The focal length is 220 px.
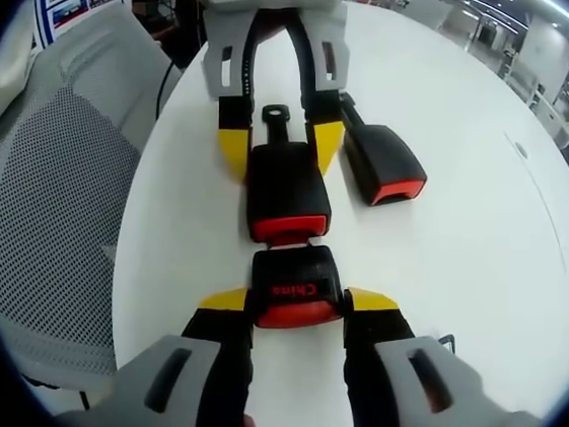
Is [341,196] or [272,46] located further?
[272,46]

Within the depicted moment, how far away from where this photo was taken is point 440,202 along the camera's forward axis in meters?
0.16

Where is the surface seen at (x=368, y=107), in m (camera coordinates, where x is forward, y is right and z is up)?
(0.223, 0.102, 0.128)

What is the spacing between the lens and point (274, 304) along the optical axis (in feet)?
0.35

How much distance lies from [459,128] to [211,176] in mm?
337

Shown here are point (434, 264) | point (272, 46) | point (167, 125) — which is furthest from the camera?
point (272, 46)

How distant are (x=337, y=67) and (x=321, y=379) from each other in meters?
0.20

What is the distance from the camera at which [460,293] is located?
0.402 feet

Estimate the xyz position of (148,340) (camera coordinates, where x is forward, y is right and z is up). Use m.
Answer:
(0.110, -0.096, -0.091)

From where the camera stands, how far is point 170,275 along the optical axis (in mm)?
134

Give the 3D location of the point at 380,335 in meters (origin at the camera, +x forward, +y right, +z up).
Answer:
(0.068, 0.037, -0.048)

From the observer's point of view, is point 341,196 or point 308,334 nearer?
point 308,334

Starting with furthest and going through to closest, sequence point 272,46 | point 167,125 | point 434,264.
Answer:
point 272,46, point 167,125, point 434,264

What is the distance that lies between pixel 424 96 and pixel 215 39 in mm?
310

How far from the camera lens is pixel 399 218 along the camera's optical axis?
156mm

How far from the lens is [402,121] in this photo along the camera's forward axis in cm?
21.5

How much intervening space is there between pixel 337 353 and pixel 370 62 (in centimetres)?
41.6

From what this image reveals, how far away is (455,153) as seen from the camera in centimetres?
19.6

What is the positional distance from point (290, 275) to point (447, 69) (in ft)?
1.95

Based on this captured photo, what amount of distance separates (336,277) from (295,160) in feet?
0.27

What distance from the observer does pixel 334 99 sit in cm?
12.9

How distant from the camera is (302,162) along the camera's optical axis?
145mm

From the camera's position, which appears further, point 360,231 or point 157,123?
point 157,123
